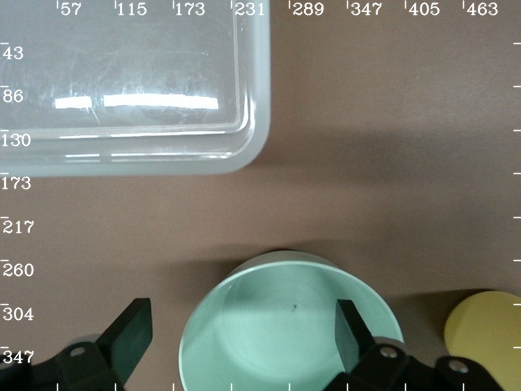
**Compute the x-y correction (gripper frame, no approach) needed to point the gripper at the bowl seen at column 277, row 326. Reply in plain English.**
The offset is 2.0 cm to the right and 2.1 cm down.

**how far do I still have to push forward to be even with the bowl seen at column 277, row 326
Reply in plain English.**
Looks like 3.3 cm.

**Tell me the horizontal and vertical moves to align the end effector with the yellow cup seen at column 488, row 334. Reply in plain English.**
Translate 13.2 cm to the right and 1.2 cm down.

